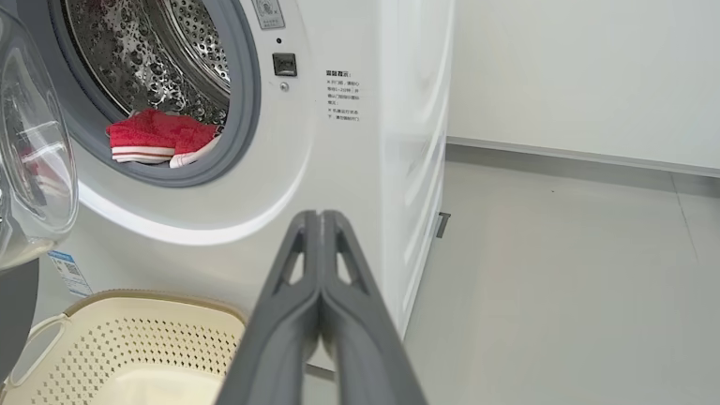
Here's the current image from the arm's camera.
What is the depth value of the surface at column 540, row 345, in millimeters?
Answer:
732 mm
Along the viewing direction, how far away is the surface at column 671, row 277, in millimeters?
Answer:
854 mm
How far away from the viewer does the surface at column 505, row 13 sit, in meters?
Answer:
0.901 m
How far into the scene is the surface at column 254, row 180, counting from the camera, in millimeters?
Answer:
500 mm
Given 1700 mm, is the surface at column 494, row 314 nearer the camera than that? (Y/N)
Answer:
Y
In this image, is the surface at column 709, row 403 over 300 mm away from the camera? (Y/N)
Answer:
Y
